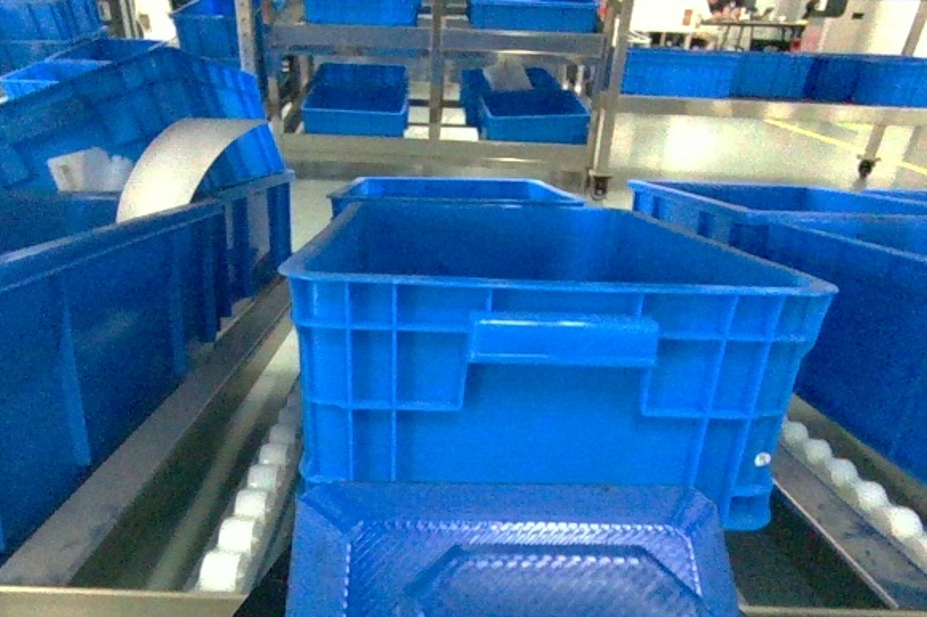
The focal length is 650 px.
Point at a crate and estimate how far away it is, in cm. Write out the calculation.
Position in the image: (436, 338)
Endpoints: (297, 328), (792, 382)
Apparent span = √((792 - 297)² + (382 - 328)²) = 498 px
Actual span ≈ 29.7 cm
Depth = focal length · actual span / apparent span = 650 · 29.7 / 498 = 38.8 cm
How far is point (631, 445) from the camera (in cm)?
39.7
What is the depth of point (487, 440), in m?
0.395
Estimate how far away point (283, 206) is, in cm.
110.8
